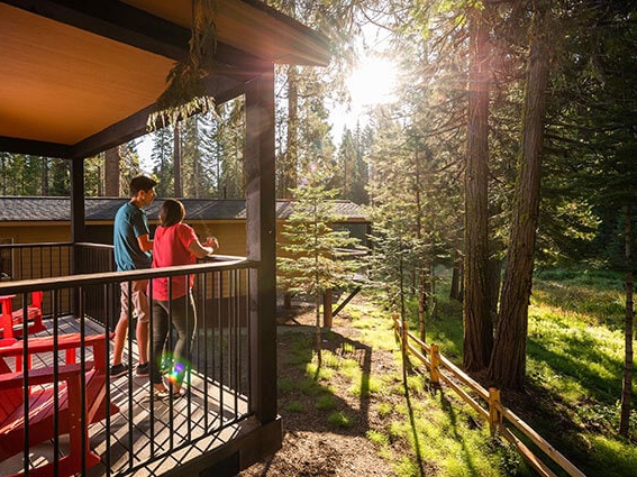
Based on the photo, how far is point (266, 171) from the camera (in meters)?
3.15

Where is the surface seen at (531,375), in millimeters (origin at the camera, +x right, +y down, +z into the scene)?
(4967, 3245, 9682)

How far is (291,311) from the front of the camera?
13541 mm

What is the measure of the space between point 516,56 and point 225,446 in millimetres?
8793

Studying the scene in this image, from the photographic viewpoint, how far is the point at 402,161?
12890mm

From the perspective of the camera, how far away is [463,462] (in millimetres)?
5731

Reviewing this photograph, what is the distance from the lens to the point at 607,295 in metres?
20.7

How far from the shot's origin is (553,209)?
32.8ft

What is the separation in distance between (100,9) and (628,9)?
776cm

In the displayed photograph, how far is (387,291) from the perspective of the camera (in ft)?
34.1

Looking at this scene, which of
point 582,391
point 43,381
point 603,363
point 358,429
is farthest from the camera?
point 603,363

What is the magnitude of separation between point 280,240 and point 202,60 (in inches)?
455

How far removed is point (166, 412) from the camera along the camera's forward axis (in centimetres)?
310

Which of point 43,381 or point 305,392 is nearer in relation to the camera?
point 43,381

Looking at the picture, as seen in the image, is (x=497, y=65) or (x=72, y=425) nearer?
(x=72, y=425)

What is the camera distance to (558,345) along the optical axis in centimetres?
1281

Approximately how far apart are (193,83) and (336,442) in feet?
17.5

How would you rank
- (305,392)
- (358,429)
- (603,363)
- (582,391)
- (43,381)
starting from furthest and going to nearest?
(603,363)
(582,391)
(305,392)
(358,429)
(43,381)

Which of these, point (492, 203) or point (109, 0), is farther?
point (492, 203)

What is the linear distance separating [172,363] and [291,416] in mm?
3824

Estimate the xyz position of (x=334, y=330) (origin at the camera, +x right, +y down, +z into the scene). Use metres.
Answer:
(0.43, 2.85, 11.94)

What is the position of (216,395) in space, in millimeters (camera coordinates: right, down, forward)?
(-977, 1489, 3532)

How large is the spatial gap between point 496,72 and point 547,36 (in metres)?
3.99
